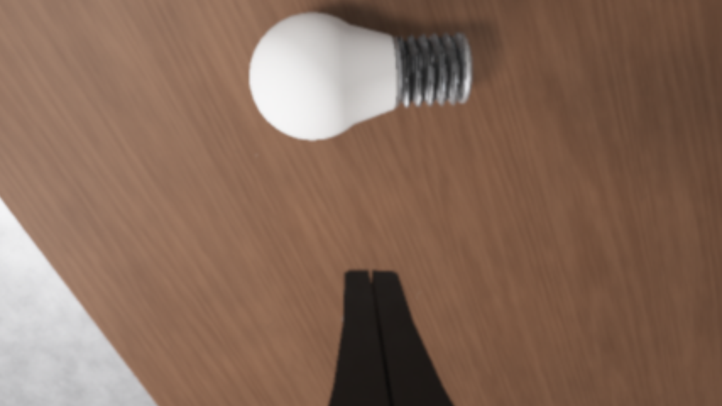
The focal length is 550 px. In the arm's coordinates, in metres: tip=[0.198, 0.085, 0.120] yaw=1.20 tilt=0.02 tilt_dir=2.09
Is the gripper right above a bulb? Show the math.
Bulb: pixel (350, 73)
Going straight down, the gripper lands at: (347, 120)
Error right in the image ≈ 0.001 m
Error up in the image ≈ 0.017 m
Image right, in the arm's axes = (cos(yaw), sin(yaw)) = (cos(1.20), sin(1.20)) = (0.362, 0.932)
Image up, in the arm's axes = (-sin(yaw), cos(yaw)) = (-0.932, 0.362)
Move = error right × image right + error up × image up = 0.001 × (0.362, 0.932) + 0.017 × (-0.932, 0.362) = (-0.015, 0.007) m
New position = tip + move = (0.198, 0.085) + (-0.015, 0.007) = (0.183, 0.092) m
Distance to move = √((-0.015)² + 0.007²) = 0.017 m
Lined up (within 0.02 m)? 0.017 < 0.02, so yes
